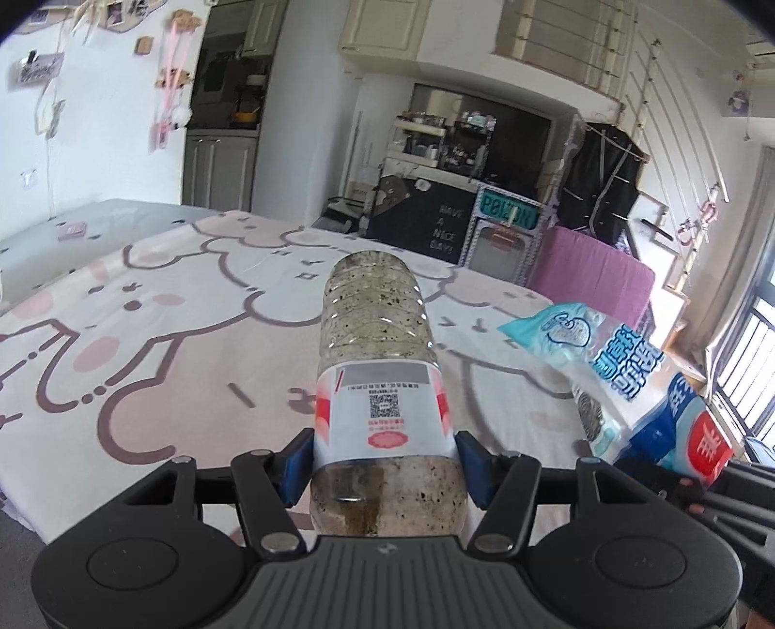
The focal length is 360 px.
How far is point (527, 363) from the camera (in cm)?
42.7
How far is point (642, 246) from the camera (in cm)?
170.4
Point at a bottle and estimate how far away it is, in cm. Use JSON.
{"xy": [388, 472], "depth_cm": 11.0}
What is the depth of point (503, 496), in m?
0.076
